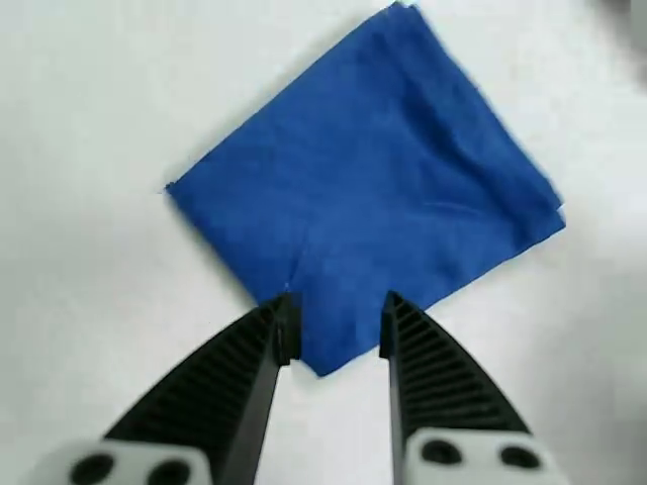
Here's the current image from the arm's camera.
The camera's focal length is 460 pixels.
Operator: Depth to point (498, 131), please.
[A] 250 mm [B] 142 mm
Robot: A
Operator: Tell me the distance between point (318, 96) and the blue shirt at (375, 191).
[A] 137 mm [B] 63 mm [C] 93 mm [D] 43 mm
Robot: B
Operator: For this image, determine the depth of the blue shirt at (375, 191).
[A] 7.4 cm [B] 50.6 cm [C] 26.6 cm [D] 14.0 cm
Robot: C
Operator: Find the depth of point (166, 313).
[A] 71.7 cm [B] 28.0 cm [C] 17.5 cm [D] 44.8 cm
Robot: B
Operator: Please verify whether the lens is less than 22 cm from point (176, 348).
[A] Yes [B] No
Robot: B
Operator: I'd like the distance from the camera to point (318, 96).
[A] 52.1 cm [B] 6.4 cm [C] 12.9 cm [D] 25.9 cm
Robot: D
